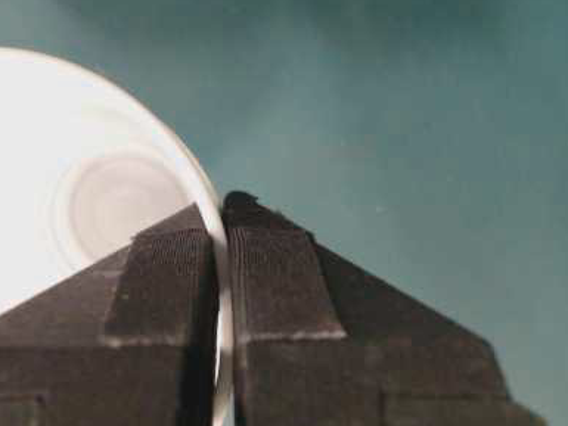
The surface at [390, 151] is less than 110 millimeters from camera, true?
=> no
does the surface at [480, 19] exceed 100 millimeters in distance from the camera
=> yes
If I'm looking through this camera, how far away is the surface at [543, 372], in millimetres? Number only.
=> 253
Which is the far one, the surface at [359, 282] or the surface at [508, 137]?
=> surface at [508, 137]
What distance separates the surface at [73, 410] from the camera, in millimetres? Number only.
=> 79
Depth to the surface at [204, 61], please. Use millimetres. Number only.
=> 247
